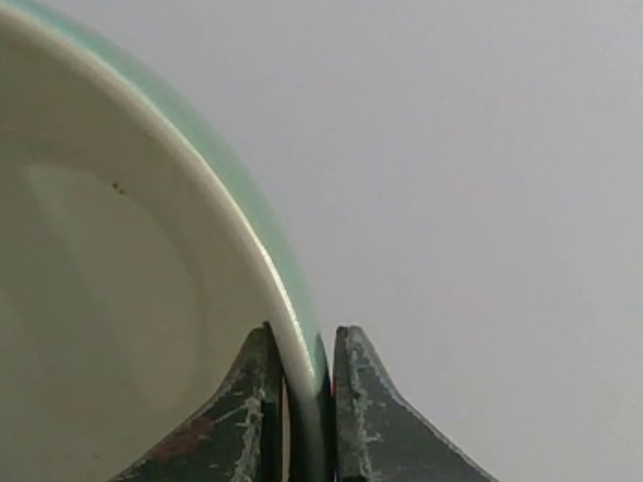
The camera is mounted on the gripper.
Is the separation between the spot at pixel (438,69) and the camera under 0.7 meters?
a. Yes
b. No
a
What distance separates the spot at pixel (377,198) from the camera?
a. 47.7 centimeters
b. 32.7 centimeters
b
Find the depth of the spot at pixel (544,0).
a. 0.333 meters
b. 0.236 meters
a
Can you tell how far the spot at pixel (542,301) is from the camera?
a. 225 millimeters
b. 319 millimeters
b
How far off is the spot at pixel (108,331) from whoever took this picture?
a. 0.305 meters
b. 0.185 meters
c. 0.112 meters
b
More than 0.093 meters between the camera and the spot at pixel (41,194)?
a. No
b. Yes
b
